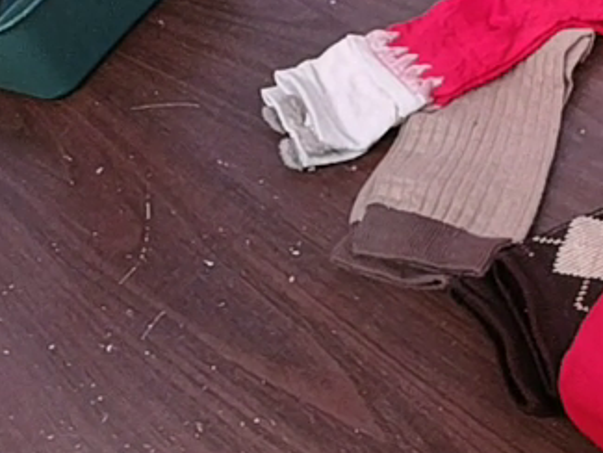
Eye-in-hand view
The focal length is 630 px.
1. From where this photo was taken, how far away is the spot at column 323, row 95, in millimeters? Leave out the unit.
356
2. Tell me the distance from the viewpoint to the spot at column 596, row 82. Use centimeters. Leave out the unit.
32.8
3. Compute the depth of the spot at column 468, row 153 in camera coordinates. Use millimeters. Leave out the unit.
315
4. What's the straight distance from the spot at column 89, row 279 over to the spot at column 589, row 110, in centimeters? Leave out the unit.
29.6
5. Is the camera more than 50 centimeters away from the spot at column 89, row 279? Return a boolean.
false
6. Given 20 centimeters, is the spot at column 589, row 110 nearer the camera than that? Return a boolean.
false
